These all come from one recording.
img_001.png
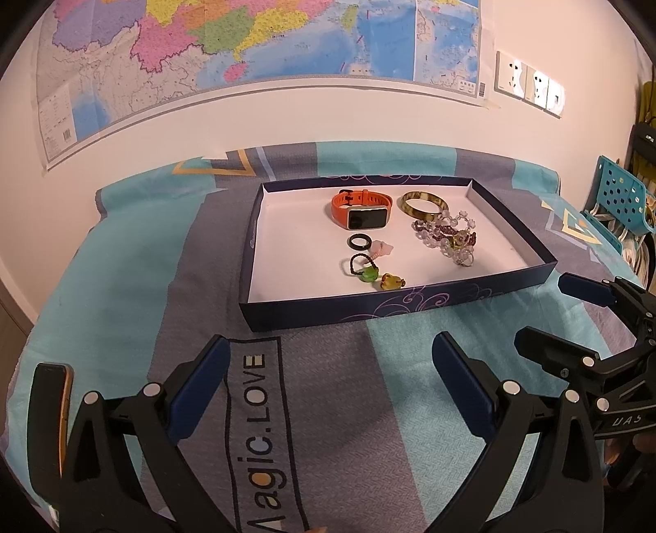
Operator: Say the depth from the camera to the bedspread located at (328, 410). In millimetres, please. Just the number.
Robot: 134
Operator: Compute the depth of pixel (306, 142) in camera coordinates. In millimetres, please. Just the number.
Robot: 372
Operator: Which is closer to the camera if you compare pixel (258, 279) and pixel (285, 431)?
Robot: pixel (285, 431)
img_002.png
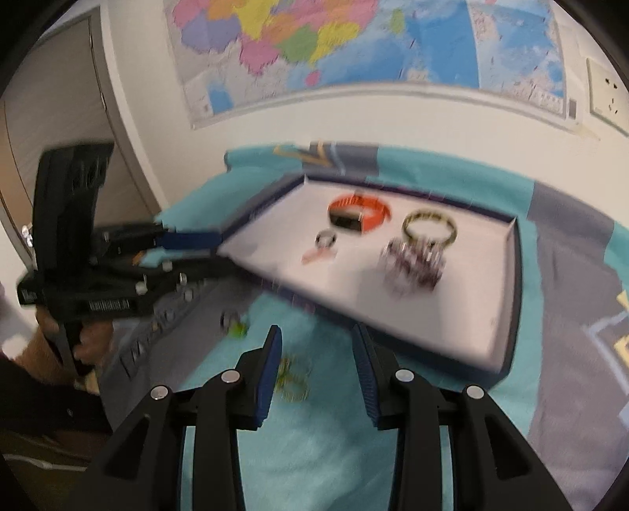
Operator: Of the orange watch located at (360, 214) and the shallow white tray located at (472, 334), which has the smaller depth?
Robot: shallow white tray
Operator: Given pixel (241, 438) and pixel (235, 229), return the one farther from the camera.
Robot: pixel (235, 229)
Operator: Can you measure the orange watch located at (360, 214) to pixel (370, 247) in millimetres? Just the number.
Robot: 36
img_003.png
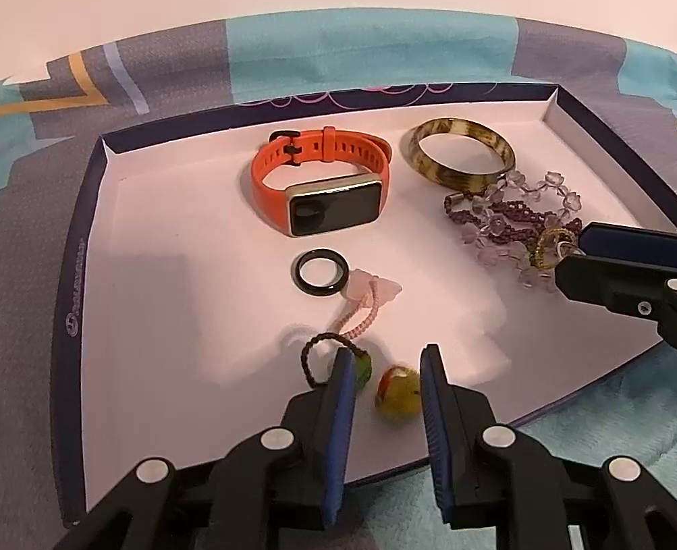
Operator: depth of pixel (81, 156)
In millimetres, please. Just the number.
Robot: 223
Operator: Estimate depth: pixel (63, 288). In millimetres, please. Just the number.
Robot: 131
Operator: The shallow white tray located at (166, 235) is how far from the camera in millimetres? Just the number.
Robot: 184
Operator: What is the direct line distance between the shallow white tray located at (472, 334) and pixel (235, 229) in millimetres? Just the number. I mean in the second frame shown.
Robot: 271
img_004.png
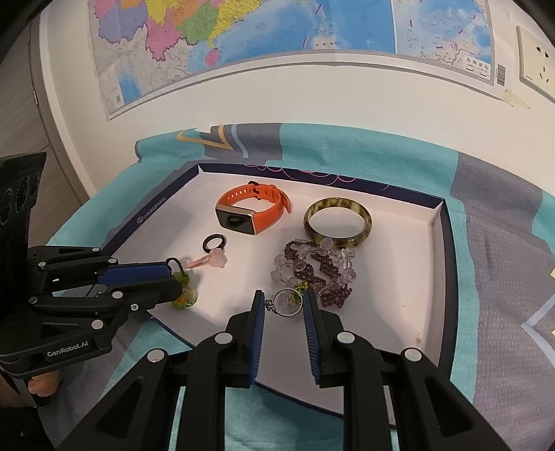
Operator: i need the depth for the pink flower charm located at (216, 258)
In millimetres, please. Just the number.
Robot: 182
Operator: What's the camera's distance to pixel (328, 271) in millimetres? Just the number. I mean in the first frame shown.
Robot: 218
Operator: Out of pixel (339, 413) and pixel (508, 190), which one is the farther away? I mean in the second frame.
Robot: pixel (508, 190)
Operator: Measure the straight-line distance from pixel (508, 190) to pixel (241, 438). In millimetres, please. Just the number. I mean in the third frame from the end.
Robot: 417
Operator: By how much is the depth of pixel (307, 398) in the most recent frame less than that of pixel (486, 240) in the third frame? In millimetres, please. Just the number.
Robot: 87
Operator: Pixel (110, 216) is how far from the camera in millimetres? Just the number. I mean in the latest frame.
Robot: 294
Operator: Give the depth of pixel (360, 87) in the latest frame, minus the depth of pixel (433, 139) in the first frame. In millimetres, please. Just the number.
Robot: -151
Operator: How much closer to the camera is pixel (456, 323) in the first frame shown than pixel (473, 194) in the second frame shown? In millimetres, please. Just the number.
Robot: 109
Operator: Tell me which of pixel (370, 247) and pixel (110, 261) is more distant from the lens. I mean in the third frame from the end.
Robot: pixel (370, 247)
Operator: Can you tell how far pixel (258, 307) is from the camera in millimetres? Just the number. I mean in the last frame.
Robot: 100
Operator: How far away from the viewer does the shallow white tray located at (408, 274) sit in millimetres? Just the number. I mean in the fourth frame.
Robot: 150
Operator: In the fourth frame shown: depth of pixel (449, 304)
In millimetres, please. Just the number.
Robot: 103
